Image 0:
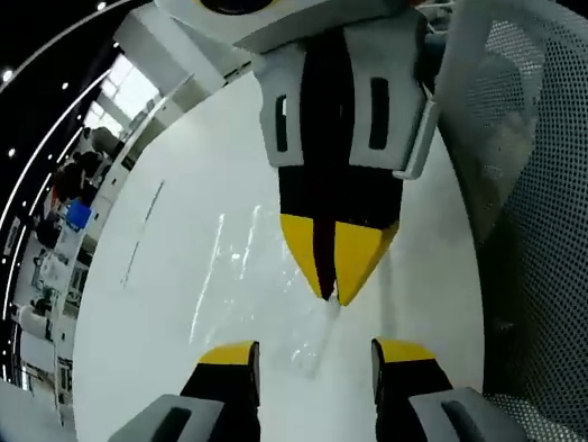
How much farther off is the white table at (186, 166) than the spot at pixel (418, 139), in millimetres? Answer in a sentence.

Along the depth axis, the white table at (186, 166) lies beyond the spot at pixel (418, 139) by 434 mm.

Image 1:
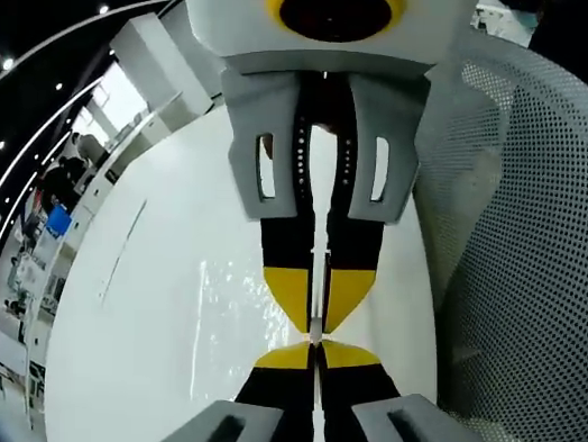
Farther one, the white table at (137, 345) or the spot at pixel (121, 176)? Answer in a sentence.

Of the white table at (137, 345) and the spot at pixel (121, 176), the one sitting further away is the spot at pixel (121, 176).

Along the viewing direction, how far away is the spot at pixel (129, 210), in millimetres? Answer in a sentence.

From the look of it, the spot at pixel (129, 210) is 592 mm from the camera.

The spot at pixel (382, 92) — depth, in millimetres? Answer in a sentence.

The camera is separated from the spot at pixel (382, 92) by 76 mm.

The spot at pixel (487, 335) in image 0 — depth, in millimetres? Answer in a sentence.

The spot at pixel (487, 335) in image 0 sits 107 mm from the camera.

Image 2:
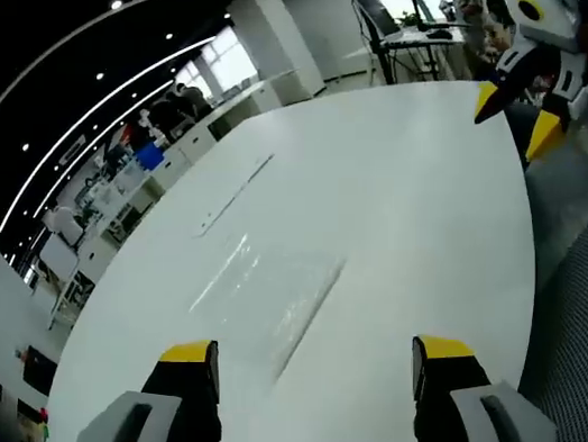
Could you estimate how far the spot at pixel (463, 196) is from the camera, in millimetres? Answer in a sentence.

From where the picture was taken, the spot at pixel (463, 196) is about 267 mm away.

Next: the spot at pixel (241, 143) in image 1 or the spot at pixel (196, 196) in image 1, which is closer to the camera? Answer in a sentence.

Of the spot at pixel (241, 143) in image 1 and the spot at pixel (196, 196) in image 1, the shallower in depth is the spot at pixel (241, 143) in image 1.

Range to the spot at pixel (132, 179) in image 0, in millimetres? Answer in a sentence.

From the look of it, the spot at pixel (132, 179) in image 0 is 889 mm from the camera.

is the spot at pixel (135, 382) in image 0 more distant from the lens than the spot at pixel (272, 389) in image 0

yep

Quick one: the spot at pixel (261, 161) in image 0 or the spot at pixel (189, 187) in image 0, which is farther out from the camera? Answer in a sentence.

Between the spot at pixel (189, 187) in image 0 and the spot at pixel (261, 161) in image 0, the object deeper in the scene is the spot at pixel (189, 187) in image 0.

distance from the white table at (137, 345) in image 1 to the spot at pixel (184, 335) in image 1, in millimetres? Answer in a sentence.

The distance separating the white table at (137, 345) in image 1 and the spot at pixel (184, 335) in image 1 is roughly 114 mm.

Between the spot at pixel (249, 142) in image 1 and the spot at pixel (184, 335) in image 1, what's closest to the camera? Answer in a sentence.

The spot at pixel (249, 142) in image 1 and the spot at pixel (184, 335) in image 1 differ in depth, and the closer of them is the spot at pixel (249, 142) in image 1.

